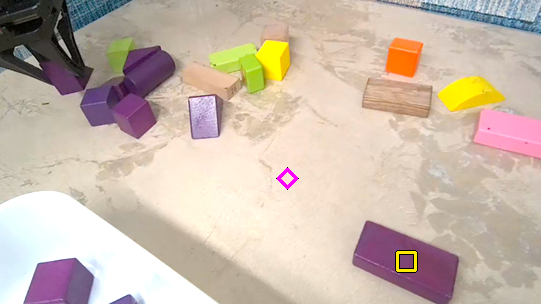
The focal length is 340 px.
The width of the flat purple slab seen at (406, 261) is 32 mm.
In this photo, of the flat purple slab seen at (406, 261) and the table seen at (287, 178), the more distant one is the table.
